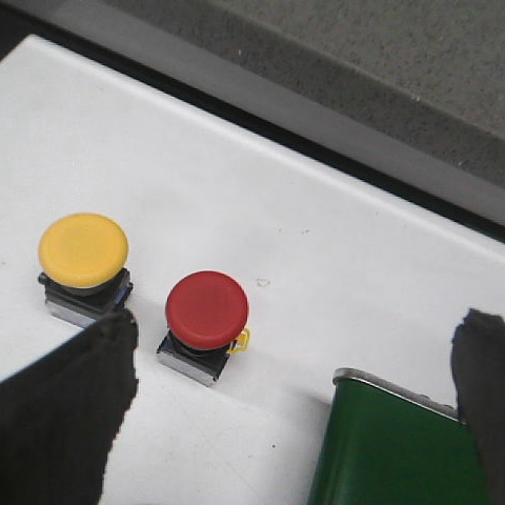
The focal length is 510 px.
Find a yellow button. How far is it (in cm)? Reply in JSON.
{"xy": [84, 246], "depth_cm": 23.8}
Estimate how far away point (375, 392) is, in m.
0.24
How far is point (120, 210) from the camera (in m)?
0.33
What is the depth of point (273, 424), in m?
0.29
